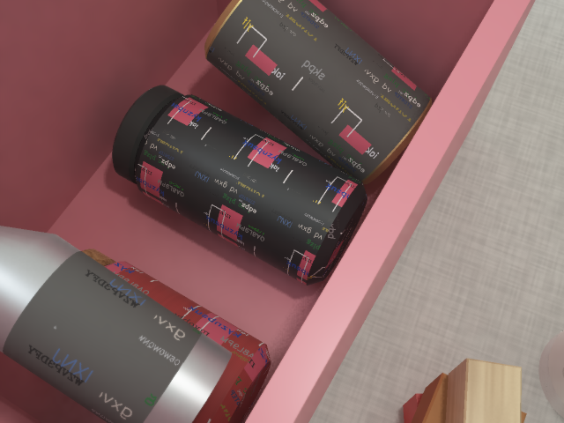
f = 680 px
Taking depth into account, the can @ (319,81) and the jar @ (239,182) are 7.0 centimeters apart.
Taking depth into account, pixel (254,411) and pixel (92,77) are 23.3 centimeters apart.
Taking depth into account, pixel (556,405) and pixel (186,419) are 21.5 centimeters apart.
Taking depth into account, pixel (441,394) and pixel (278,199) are 12.2 centimeters apart.
